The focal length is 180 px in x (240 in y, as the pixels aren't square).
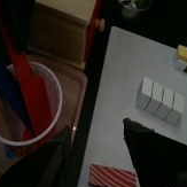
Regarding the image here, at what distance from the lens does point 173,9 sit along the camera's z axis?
0.593m

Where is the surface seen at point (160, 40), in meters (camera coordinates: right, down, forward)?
(0.188, -0.112, 0.510)

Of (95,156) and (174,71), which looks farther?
(174,71)

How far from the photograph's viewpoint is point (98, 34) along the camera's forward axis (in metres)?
0.482

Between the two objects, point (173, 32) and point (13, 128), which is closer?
point (13, 128)

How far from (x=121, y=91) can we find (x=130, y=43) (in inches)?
5.12

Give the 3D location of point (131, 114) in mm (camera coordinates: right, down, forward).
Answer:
(81, 33, 384)

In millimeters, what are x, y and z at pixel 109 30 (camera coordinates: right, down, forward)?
(44, -129, 497)

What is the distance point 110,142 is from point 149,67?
0.646 ft

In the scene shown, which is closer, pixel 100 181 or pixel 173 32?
pixel 100 181

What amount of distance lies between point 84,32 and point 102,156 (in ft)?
0.599

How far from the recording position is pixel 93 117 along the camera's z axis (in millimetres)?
366

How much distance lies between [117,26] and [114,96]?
185mm

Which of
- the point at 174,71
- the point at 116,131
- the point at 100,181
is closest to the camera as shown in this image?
the point at 100,181

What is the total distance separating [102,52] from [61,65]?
111 mm

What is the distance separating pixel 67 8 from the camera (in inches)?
13.42

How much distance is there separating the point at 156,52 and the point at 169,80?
0.075 m

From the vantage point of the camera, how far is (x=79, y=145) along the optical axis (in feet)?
1.102

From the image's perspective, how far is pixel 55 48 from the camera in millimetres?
402

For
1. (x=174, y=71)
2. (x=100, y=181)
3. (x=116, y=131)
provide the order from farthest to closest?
(x=174, y=71) > (x=116, y=131) > (x=100, y=181)

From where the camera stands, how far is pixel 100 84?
40.7 centimetres

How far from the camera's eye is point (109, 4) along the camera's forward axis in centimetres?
55.3

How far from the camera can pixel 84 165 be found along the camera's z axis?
12.56 inches
